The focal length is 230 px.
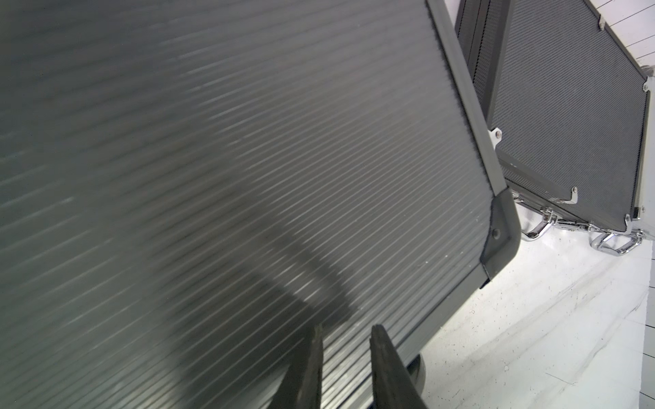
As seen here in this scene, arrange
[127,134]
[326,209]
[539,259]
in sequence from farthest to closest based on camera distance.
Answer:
[539,259] > [326,209] > [127,134]

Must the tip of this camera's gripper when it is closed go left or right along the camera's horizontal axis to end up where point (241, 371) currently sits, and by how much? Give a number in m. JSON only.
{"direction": "left", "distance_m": 0.036}

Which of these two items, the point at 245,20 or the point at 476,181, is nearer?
the point at 245,20

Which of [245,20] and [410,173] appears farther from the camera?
[410,173]

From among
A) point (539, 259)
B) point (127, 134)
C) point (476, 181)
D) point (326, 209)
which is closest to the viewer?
point (127, 134)

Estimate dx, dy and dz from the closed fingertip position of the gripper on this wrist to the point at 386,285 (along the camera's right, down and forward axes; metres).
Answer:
(0.027, -0.012, 0.022)

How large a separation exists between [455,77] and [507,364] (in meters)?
0.343

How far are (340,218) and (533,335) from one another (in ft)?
1.231

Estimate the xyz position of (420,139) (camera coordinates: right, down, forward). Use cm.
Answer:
(4.6, -3.2, 12.1)

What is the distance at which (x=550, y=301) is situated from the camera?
0.324 meters

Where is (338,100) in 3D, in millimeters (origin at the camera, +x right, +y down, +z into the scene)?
(3, -43, 102)

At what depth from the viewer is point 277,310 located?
95 mm

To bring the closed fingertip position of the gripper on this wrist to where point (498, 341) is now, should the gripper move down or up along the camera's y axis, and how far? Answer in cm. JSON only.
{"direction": "down", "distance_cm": 10.8}

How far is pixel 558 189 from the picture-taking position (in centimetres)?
25.2

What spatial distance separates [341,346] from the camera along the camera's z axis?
10.8 centimetres

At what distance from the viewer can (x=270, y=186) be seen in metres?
0.092

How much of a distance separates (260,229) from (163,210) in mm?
32

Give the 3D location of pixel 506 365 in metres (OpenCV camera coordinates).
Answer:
(0.222, 0.193, 0.292)

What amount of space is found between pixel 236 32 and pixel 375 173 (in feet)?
0.252

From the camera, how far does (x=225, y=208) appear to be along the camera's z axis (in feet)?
0.279

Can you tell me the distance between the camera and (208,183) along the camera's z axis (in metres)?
0.082

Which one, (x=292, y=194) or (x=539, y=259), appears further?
(x=539, y=259)

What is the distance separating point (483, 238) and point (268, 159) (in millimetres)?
138

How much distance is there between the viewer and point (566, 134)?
0.808ft

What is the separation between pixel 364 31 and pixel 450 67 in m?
0.055

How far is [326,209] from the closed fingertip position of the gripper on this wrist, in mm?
49

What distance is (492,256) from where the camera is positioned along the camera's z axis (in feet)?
0.489
